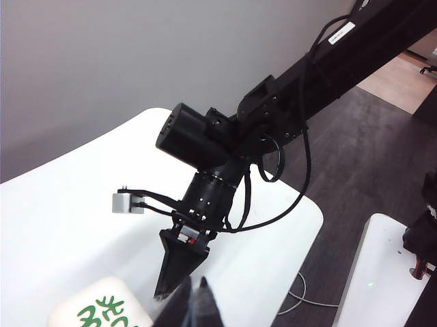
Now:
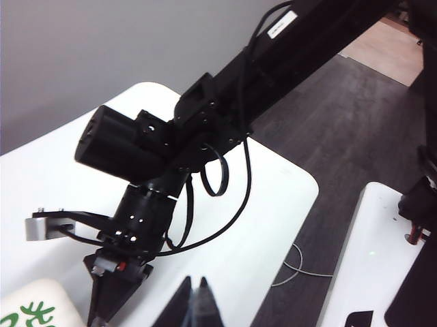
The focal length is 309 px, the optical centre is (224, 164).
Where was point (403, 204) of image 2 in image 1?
[408, 236]
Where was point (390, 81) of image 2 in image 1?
[394, 109]
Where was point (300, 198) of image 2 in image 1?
[304, 227]
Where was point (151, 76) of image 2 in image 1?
[162, 102]
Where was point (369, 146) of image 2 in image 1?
[374, 173]
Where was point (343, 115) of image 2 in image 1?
[347, 141]
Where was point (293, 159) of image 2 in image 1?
[297, 184]
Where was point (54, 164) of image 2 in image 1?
[65, 189]
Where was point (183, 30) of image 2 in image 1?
[192, 59]
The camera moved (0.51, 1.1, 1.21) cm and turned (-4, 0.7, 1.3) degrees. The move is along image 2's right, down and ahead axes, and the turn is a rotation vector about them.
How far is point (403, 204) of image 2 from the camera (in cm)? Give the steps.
In image 1: (408, 236)
Lens distortion: small
Corrected for the turn = (408, 236) rotated by (4, -0.7, -1.3) degrees = (402, 209)
Parallax in y = 209 - 204 = 5 px, too small to triangulate
Estimated depth ~ 49.6 cm
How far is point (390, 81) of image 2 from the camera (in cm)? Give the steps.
In image 1: (394, 109)
Lens distortion: small
Corrected for the turn = (394, 109) rotated by (4, -0.7, -1.3) degrees = (390, 83)
Parallax in y = 83 - 81 = 2 px, too small to triangulate
Estimated depth ~ 300.7 cm
